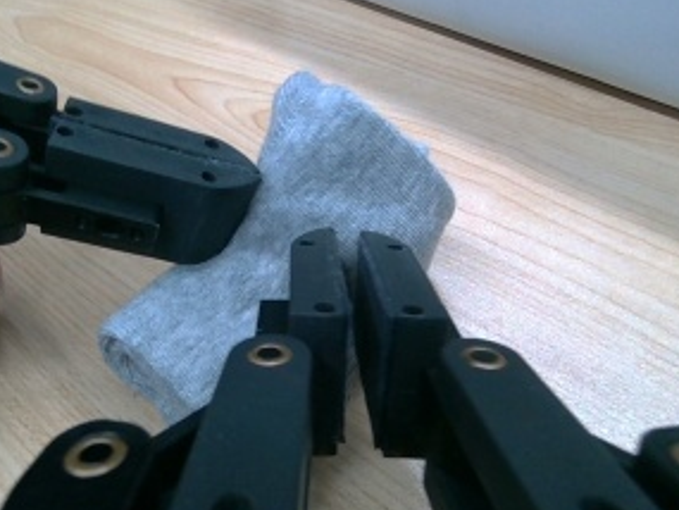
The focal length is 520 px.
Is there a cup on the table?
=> No, none is visible
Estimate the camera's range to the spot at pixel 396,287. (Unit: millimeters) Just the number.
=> 76
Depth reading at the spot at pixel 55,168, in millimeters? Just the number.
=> 92
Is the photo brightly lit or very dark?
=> Brightly lit
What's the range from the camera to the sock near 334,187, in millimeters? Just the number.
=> 93
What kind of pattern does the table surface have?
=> Wood grain
